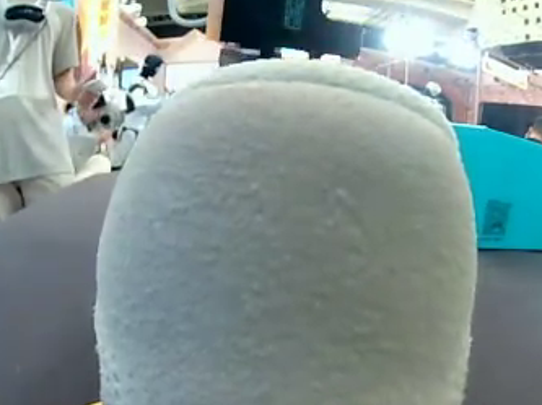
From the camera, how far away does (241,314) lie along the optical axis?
1.75 inches

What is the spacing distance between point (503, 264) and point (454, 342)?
0.347 meters

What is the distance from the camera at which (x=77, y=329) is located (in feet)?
0.586

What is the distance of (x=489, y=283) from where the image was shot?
0.262 metres

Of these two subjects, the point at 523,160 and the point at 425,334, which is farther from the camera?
the point at 523,160

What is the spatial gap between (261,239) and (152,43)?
7.628m

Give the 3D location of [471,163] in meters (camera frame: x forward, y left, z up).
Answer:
(0.343, -0.225, 0.054)

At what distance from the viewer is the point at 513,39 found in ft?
14.115

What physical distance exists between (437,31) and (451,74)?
857 millimetres

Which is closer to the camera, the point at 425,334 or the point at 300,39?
the point at 425,334

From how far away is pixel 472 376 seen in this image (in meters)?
0.146

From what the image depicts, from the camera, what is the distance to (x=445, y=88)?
18.089 feet

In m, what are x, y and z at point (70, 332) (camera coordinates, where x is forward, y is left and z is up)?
(0.174, 0.125, -0.075)

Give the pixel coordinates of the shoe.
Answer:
(285,311)

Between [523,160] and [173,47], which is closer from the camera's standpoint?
[523,160]

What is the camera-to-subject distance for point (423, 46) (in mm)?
5546

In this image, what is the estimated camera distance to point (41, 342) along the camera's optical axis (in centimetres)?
16.0

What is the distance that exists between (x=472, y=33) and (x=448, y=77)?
1044mm
